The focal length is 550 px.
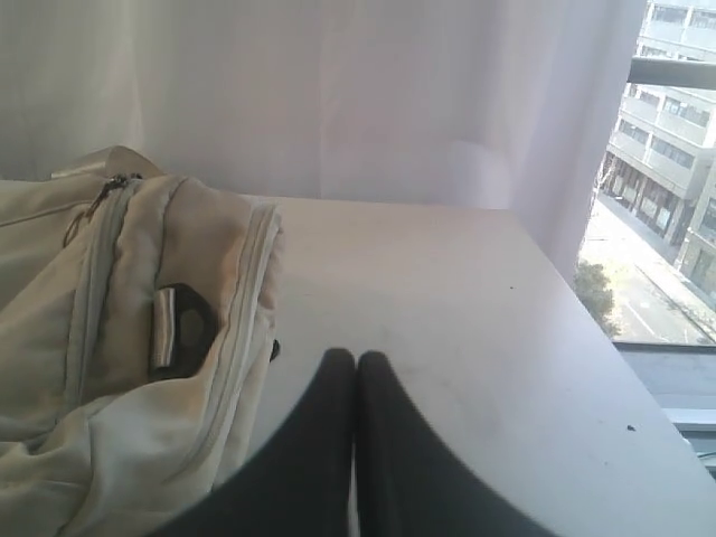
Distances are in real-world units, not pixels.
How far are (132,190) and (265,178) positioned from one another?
0.462 m

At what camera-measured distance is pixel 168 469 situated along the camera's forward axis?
0.704 ft

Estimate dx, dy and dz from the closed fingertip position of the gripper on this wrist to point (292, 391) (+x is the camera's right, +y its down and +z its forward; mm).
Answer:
(-45, 72, 270)

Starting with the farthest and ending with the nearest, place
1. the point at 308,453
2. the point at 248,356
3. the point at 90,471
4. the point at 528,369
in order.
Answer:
the point at 528,369 → the point at 248,356 → the point at 90,471 → the point at 308,453

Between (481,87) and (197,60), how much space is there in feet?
1.161

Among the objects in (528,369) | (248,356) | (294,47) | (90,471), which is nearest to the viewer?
(90,471)

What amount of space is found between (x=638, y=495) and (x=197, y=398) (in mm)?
258

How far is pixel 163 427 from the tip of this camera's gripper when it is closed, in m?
0.131

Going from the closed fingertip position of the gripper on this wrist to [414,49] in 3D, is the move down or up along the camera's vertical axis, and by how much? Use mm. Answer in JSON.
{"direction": "up", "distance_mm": 265}

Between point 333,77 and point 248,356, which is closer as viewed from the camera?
point 248,356

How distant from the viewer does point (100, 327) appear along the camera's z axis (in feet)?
0.848

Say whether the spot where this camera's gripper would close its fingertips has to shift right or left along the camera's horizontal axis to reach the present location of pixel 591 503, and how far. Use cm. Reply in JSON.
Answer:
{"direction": "right", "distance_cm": 13.3}

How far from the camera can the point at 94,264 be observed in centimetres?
26.1

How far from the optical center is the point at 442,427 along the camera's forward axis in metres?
0.364

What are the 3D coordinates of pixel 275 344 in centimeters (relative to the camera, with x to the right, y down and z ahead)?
(-6.4, 7.9, 43.5)

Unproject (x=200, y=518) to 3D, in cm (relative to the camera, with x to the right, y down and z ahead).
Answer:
(-1.7, 3.0, 6.0)

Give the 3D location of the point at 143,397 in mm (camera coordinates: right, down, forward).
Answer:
(-86, 62, 225)

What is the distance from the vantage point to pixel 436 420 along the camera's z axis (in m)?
0.370

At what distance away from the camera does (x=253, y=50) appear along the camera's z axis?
67.9 centimetres

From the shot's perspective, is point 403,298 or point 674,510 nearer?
point 674,510

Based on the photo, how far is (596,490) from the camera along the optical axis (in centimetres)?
32.4

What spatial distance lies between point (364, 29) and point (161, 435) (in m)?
0.558

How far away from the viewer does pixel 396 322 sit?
1.547ft

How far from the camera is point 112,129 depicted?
2.432 feet

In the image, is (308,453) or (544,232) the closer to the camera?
(308,453)

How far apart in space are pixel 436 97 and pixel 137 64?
1.244ft

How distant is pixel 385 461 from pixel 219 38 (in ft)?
2.242
